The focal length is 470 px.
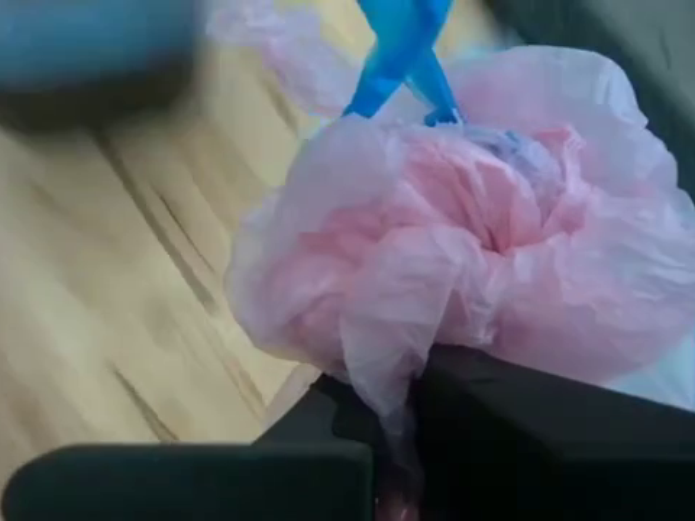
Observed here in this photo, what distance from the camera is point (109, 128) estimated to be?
34.5 cm

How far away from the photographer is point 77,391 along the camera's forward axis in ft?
0.988

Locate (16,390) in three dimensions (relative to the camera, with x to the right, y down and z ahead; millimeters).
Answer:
(-214, 84, 293)

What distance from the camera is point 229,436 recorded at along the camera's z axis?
0.315 metres

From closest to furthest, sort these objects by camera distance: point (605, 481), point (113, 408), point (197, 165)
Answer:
point (605, 481), point (113, 408), point (197, 165)

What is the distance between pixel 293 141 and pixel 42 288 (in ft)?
0.691

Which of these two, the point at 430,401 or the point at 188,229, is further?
the point at 188,229

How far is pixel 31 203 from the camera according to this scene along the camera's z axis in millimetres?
321

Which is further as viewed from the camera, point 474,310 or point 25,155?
point 25,155

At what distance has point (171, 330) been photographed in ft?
1.060

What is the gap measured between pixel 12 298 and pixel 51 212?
6.5cm

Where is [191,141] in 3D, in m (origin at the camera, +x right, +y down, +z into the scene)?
(-0.120, -0.092, 0.358)

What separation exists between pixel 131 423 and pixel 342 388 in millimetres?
283

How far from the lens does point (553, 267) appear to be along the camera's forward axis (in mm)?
103

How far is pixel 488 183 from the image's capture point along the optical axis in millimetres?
107

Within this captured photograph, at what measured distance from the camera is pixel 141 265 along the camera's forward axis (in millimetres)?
329

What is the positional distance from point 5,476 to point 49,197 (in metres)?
0.185
